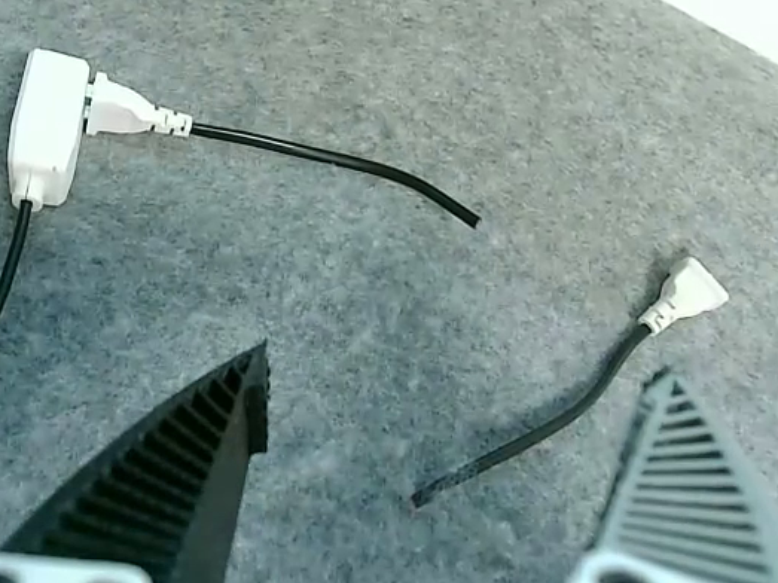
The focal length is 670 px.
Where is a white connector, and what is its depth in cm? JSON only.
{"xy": [118, 109], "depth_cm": 30.9}
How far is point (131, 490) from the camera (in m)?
0.095
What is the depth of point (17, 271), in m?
0.289
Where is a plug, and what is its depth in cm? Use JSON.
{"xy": [48, 113], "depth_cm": 28.9}
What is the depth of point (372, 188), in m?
0.329
